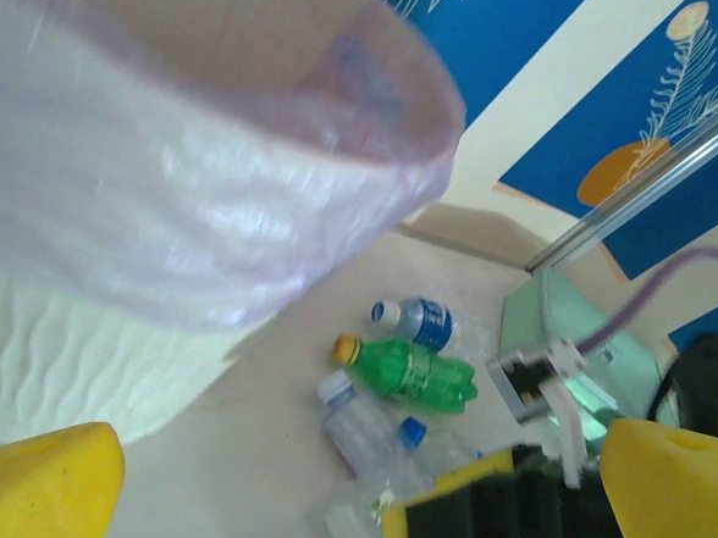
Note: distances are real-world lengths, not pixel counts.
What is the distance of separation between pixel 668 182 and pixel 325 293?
654 mm

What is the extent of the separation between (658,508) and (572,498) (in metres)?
0.194

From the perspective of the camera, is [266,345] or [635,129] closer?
[266,345]

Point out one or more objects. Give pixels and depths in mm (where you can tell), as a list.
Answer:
- bin [194, 195]: 140 mm
- clear bottle [358, 428]
- green bottle [413, 373]: 487 mm
- blue-labelled bottle [415, 321]: 545 mm

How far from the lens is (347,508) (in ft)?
1.350

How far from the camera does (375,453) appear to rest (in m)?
0.409

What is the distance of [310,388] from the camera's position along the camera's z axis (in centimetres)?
46.9

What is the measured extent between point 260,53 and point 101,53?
0.856ft

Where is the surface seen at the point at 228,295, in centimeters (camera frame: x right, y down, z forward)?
(-5.0, 1.0, 18.4)

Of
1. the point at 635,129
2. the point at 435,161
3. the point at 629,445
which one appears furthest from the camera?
the point at 635,129

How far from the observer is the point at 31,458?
0.248 feet

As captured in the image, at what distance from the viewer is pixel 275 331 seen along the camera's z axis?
1.600 feet

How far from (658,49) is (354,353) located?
576 mm

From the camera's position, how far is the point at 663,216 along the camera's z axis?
83.5 cm

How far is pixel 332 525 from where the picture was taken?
396 millimetres

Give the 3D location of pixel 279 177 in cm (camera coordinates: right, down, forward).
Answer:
(-2.4, -2.7, 14.4)

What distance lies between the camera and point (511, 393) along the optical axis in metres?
0.267

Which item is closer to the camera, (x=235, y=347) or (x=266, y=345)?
(x=235, y=347)
